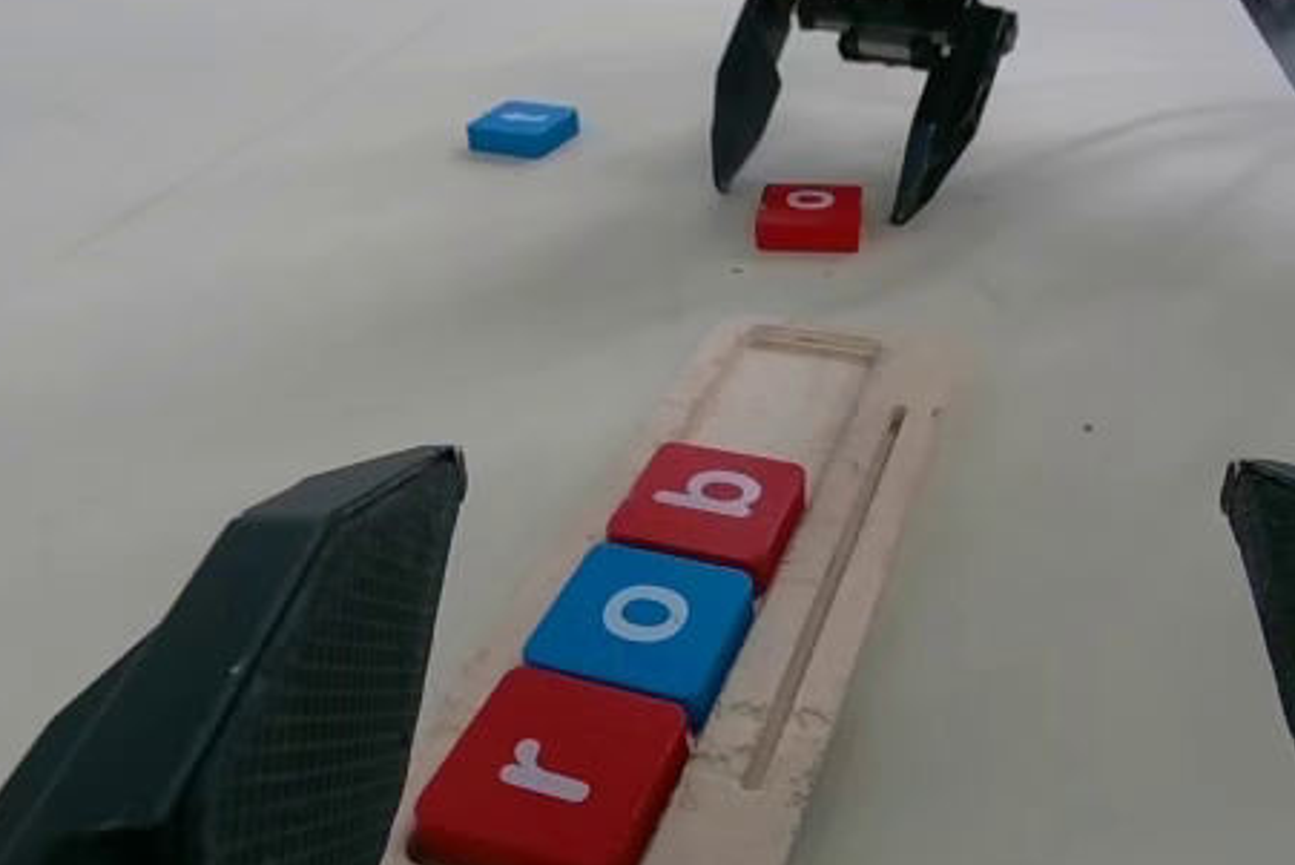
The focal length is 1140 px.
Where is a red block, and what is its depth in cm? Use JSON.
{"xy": [547, 803], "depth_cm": 14.2}
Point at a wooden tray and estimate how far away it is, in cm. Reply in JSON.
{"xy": [839, 403], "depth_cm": 24.3}
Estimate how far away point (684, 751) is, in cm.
15.6
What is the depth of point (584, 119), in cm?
41.7
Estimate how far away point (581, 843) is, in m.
0.137
